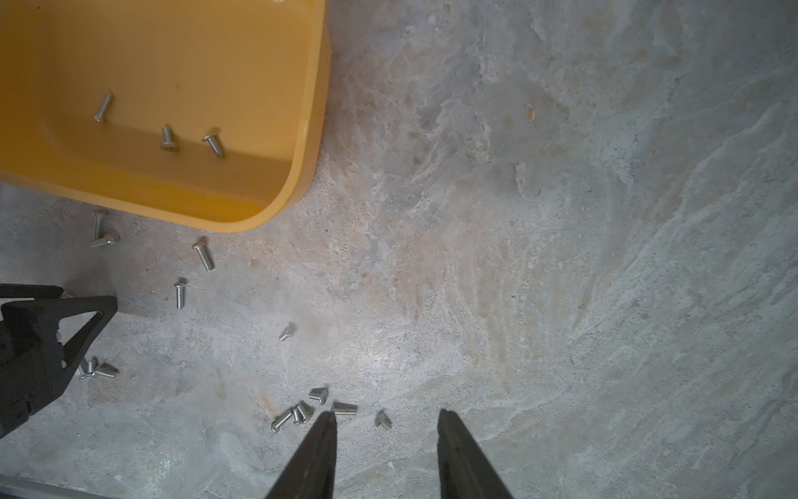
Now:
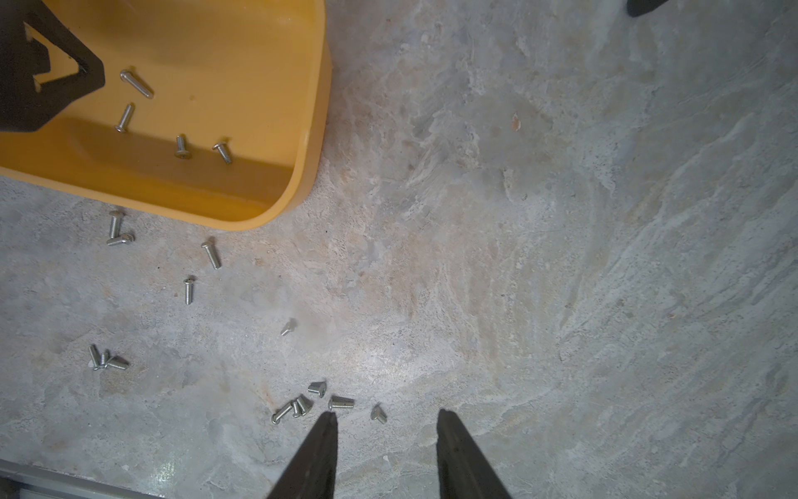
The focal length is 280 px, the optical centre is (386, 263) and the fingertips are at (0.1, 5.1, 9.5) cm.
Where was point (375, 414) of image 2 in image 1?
[379, 420]
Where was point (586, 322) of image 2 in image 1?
[600, 324]
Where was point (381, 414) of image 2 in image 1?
[385, 420]
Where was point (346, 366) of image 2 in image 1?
[348, 371]
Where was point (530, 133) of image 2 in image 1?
[544, 124]
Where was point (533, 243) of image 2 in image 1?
[546, 242]
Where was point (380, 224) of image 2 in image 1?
[384, 223]
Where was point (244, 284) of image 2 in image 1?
[239, 287]
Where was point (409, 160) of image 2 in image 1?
[415, 153]
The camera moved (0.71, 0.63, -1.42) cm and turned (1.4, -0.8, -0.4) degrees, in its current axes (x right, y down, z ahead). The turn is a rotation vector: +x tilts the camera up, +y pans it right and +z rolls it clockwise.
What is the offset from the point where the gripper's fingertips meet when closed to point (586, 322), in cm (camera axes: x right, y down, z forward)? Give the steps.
Same point in image 1: (600, 324)
Lens distortion: small
Without the rotation = (600, 324) rotated by (-1.4, 0.8, 0.4) degrees = (607, 333)
Shift in x = 607 - 586 = 21 px
Pixels from centre = 607 - 386 = 221 px
Depth = (focal length * move right - pixels from centre * move ahead) / shift = (280 * 0.71 - 221 * (-1.42)) / 21 = (198.8 - (-313.82)) / 21 = 512.62 / 21 = 24.4 cm
Right of the camera ≈ 17.5 cm
Down from the camera ≈ 4.7 cm
Offset = (right, down, depth) - fingertips = (17.5, 4.7, 24.4) - (0.1, 5.1, 9.5) = (17.4, -0.4, 14.9) cm
Between the fingers? no
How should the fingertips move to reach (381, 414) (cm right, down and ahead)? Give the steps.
Same point in image 1: (385, 420)
Lens distortion: small
Without the rotation = (385, 420) rotated by (-1.4, 0.8, 0.4) degrees = (388, 429)
Shift in y = 429 - 414 = 15 px
Pixels from centre = 429 - 263 = 166 px
Depth = (focal length * move down - pixels from centre * move ahead) / shift = (280 * 0.63 - 166 * (-1.42)) / 15 = (176.4 - (-235.72)) / 15 = 412.12 / 15 = 27.5 cm
Right of the camera ≈ -0.5 cm
Down from the camera ≈ 13.7 cm
Offset = (right, down, depth) - fingertips = (-0.5, 13.7, 27.5) - (0.1, 5.1, 9.5) = (-0.6, 8.6, 18.0) cm
Between the fingers? no
